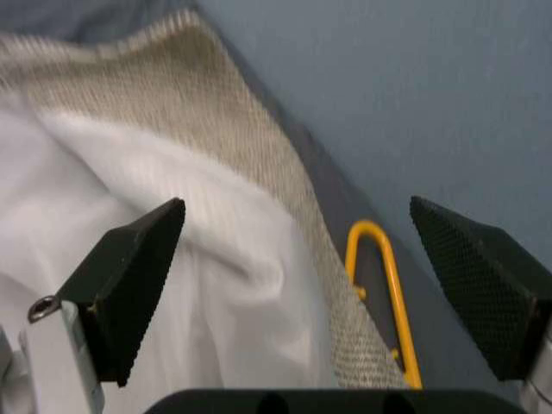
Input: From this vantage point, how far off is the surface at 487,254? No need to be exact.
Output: Estimated at 3 inches.
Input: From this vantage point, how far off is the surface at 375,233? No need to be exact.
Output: Estimated at 13 inches.
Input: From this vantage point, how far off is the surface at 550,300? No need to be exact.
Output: Estimated at 3 inches.
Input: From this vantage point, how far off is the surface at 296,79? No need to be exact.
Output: Estimated at 16 inches.
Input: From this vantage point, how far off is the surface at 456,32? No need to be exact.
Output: Estimated at 10 inches.
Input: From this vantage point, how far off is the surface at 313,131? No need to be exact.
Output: Estimated at 16 inches.
